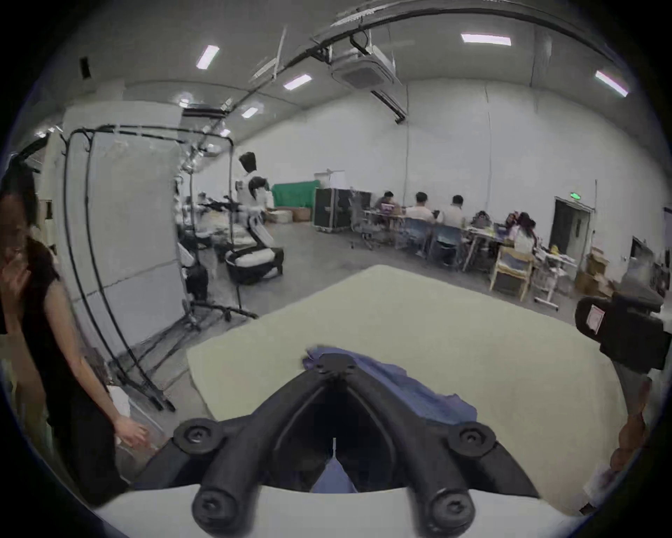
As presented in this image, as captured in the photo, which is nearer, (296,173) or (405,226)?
(405,226)

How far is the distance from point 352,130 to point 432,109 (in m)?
3.04

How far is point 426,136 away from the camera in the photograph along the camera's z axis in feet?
15.82

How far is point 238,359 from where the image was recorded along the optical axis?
59.9 centimetres

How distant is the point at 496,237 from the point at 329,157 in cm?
688.4

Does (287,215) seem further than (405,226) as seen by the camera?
Yes

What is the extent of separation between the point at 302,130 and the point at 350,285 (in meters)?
9.13

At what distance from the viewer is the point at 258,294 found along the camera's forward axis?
208.6 centimetres

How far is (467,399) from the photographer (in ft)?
1.47

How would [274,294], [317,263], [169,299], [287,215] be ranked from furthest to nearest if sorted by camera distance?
1. [287,215]
2. [317,263]
3. [274,294]
4. [169,299]

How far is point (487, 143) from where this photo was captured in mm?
3722

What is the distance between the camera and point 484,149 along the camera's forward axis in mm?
3841

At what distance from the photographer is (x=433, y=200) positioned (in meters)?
5.32

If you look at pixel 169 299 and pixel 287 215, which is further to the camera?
pixel 287 215

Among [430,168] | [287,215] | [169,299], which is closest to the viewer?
[169,299]

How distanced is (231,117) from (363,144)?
20.000 feet

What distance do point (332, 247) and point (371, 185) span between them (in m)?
3.67

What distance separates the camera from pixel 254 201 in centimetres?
202.0

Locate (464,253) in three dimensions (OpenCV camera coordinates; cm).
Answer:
(243.2, -30.9, 325.6)

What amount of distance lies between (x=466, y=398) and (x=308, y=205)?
27.883ft

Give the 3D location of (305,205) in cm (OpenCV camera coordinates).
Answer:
(-134.3, -280.1, 822.2)

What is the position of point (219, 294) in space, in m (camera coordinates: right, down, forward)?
(-1.324, 0.277, 2.016)

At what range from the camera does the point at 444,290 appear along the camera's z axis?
3.963 feet
